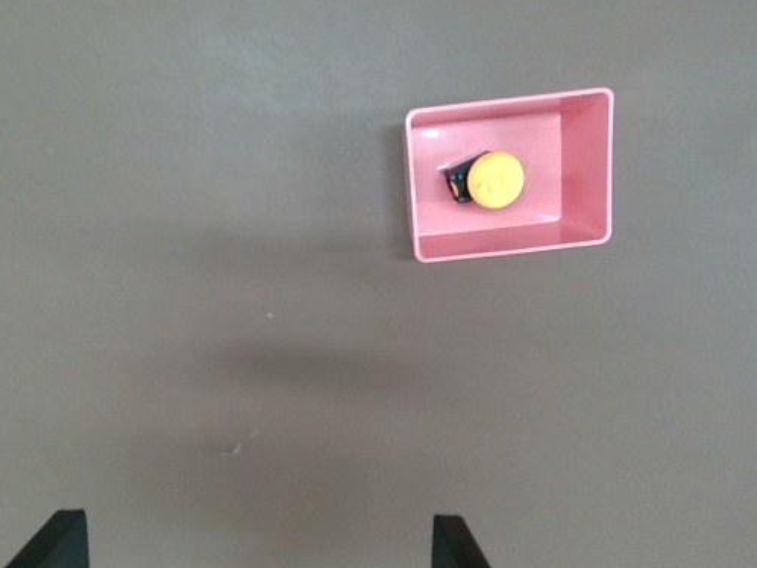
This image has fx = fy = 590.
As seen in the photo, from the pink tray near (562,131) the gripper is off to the left.
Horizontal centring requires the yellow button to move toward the left.
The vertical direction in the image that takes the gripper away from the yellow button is down.
